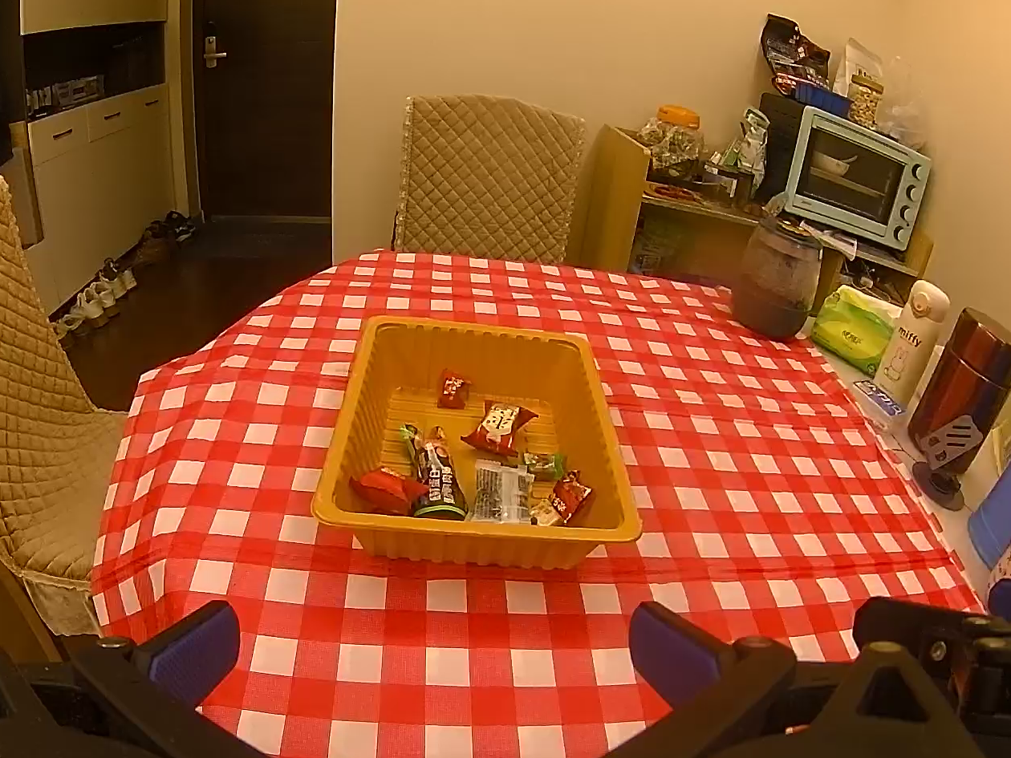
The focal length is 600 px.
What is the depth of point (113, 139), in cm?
221.3
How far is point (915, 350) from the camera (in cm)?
61.7
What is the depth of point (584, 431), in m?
0.50
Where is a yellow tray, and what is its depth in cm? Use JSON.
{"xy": [542, 371], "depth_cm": 58.6}
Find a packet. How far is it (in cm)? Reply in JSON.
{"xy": [501, 422], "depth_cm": 52.0}
